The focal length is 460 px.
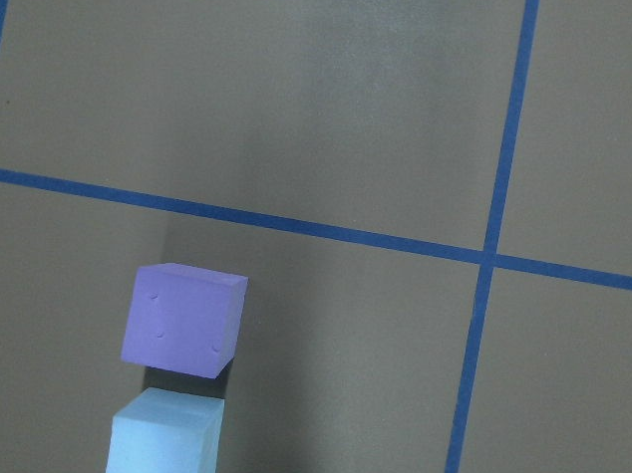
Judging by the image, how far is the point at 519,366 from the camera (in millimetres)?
345

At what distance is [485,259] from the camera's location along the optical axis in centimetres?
34.6

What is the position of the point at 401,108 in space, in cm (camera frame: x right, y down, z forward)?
(6.5, -9.7, 34.8)

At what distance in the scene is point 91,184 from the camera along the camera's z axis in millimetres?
354

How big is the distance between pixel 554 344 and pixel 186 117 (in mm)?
327

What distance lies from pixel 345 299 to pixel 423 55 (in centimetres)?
19.4

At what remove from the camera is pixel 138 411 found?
0.307 m

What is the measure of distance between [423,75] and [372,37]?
4.8cm

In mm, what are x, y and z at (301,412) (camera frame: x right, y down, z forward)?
(-11, 134, 349)

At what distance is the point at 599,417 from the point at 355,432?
0.603 feet

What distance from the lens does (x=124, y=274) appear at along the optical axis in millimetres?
353

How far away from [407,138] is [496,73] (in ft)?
0.275

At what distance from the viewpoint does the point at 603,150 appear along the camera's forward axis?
1.129 feet

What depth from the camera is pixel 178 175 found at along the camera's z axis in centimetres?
35.2

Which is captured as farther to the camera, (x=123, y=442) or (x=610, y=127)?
(x=610, y=127)

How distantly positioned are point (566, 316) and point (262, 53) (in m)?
0.304

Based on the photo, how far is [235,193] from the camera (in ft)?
1.151

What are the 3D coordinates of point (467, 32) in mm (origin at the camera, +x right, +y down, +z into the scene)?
(114, -155, 347)

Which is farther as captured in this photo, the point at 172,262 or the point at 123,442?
the point at 172,262

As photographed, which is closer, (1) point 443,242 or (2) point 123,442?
(2) point 123,442

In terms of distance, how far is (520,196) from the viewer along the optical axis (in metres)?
0.346
